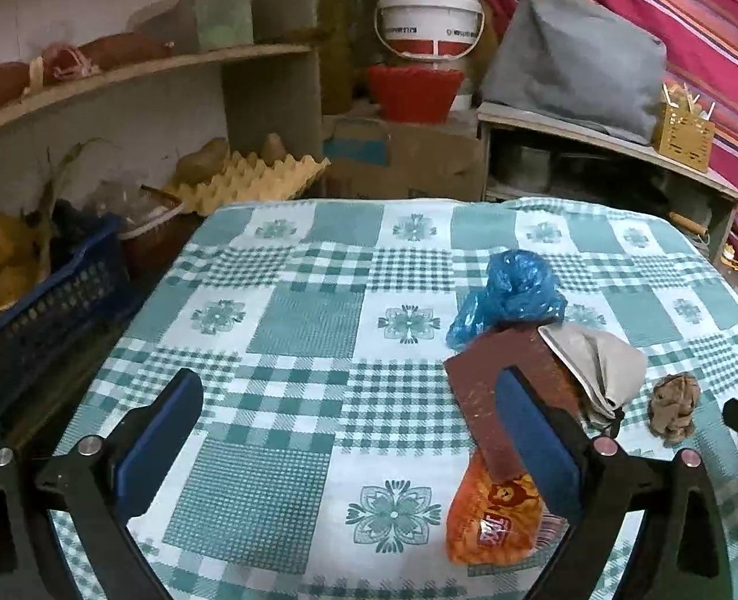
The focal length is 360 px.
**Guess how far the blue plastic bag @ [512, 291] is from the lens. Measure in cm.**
About 19.7 centimetres.

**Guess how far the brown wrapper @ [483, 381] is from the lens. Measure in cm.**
About 19.9 centimetres.

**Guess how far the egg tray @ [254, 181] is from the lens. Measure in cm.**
About 63.7 centimetres.

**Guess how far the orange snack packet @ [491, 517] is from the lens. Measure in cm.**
About 15.1 centimetres.

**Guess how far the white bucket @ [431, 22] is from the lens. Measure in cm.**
About 70.0 centimetres.

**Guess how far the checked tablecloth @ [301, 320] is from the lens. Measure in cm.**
About 28.0 centimetres.

